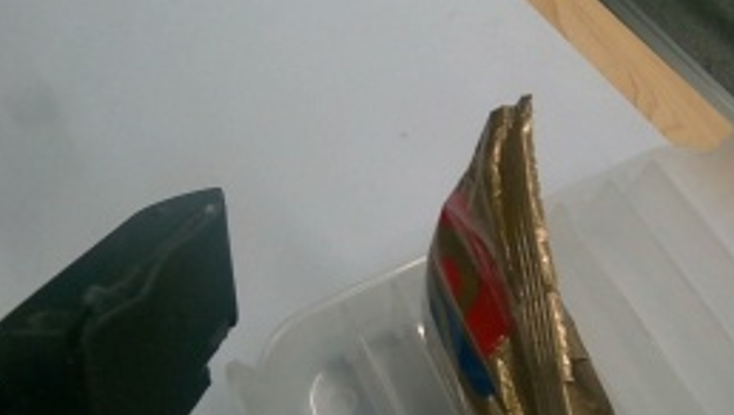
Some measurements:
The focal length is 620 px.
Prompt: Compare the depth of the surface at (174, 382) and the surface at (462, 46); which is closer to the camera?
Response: The surface at (174, 382)

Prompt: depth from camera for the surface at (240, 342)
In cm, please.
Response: Around 30.2 cm

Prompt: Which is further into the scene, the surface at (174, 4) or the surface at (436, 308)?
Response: The surface at (174, 4)

